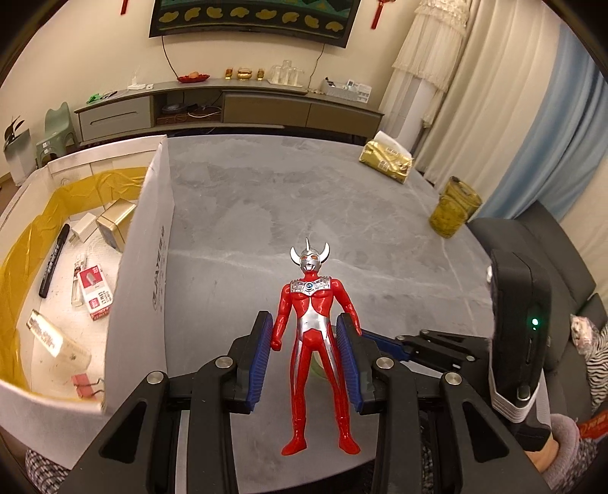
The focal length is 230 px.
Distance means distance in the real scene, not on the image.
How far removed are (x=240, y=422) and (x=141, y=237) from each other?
0.592ft

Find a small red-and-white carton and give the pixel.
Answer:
(97, 294)

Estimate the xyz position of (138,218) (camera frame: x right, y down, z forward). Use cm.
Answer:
(-12.7, -3.0, 14.6)

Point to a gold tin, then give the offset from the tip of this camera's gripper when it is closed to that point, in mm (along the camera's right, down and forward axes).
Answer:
(114, 222), offset (-234, -78, 86)

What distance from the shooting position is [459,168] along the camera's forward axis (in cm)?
139.0

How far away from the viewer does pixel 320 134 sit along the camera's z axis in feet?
5.244

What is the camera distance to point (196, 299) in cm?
23.6

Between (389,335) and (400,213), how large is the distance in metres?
0.278

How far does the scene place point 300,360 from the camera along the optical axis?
10.5cm

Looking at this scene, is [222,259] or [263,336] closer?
[263,336]

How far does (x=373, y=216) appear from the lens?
1.347 feet

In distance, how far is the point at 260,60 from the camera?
1232mm

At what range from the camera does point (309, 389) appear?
20.2 centimetres

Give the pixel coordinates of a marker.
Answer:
[53,263]

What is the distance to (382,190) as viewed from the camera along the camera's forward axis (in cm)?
48.9

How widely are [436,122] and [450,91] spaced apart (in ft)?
1.066

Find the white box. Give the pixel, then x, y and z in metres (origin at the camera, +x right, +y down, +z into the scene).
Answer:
(144, 266), at (-0.129, 0.007, 0.158)

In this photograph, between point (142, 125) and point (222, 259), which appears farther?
point (142, 125)

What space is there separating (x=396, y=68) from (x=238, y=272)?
1.941 meters

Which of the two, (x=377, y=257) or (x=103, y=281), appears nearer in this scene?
(x=103, y=281)

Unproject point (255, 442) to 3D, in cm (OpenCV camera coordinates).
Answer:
(-4.3, 16.5, 15.7)
